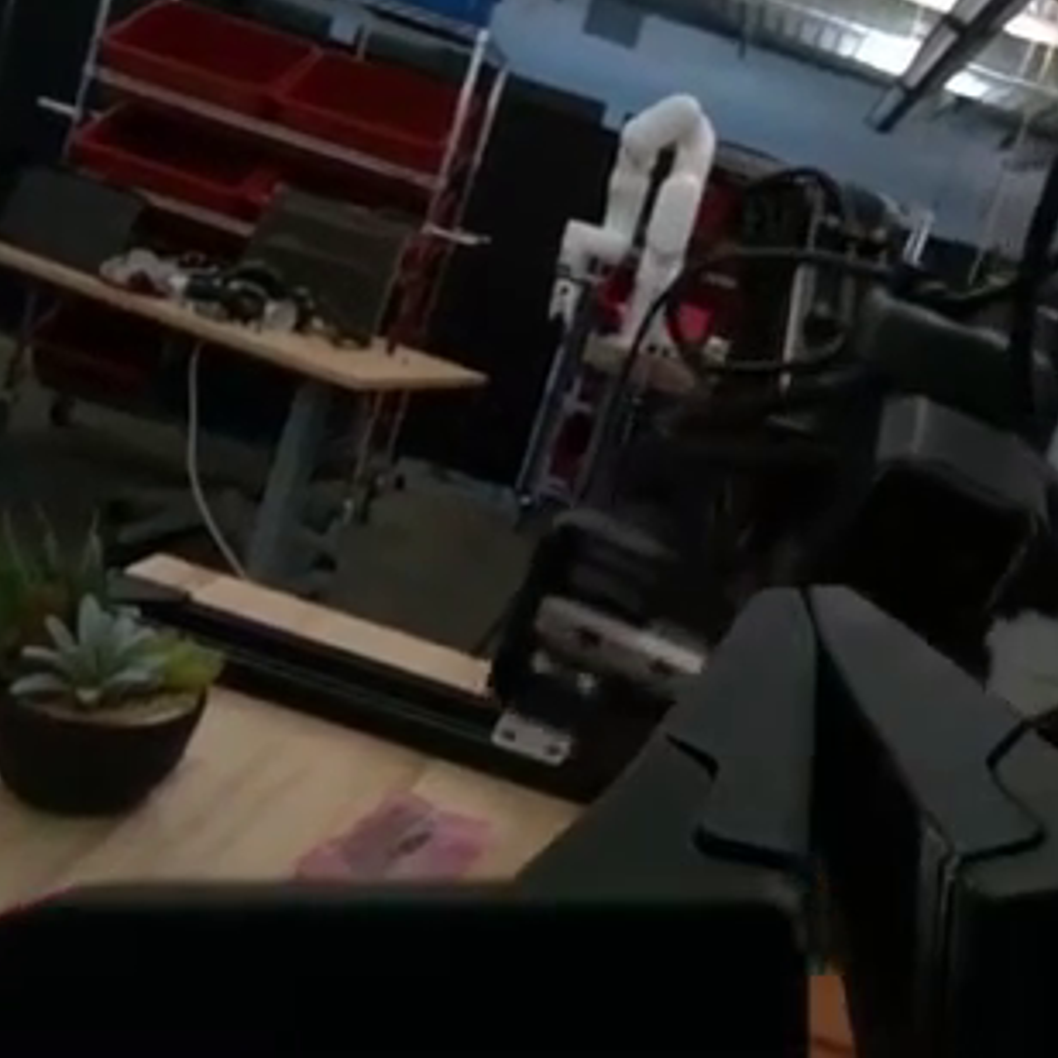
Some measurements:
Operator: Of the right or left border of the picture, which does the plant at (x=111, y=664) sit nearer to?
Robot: Left.
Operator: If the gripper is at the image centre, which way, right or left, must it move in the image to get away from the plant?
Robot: Right.
